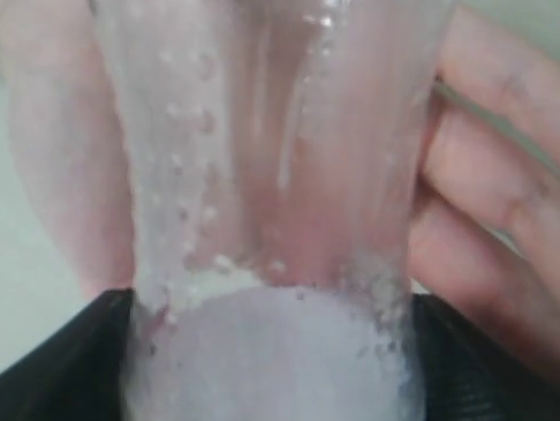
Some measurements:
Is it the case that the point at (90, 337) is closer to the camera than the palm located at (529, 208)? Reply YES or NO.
YES.

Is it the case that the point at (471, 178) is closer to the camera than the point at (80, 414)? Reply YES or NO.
NO.

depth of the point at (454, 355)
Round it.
The depth of the point at (454, 355) is 10 cm.

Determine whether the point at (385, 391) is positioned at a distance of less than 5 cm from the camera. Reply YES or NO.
NO.

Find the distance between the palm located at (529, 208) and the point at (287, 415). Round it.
The 3D distance between the palm located at (529, 208) and the point at (287, 415) comes to 6 cm.

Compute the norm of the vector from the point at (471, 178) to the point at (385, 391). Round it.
Between the point at (471, 178) and the point at (385, 391), the distance is 5 cm.

